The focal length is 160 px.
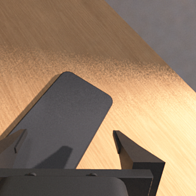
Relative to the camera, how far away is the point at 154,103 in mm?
222

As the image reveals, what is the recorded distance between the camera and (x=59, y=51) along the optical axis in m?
0.222

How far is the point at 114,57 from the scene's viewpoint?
24.3 cm

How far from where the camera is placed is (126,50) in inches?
10.07

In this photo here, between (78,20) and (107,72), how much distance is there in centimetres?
10.8

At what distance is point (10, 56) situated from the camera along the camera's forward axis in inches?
7.85

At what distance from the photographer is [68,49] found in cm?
22.8

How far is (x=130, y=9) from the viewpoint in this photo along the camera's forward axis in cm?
62.7

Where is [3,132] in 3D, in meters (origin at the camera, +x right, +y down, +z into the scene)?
(-0.098, 0.036, 0.158)

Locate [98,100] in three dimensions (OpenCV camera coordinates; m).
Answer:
(0.001, 0.004, 0.193)

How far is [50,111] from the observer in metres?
0.172

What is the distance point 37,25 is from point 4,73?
9.6cm

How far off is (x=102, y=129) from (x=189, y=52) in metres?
0.487

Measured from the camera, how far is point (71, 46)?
9.12 inches

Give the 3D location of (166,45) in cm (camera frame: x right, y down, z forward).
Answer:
(24.0, -18.5, 58.4)
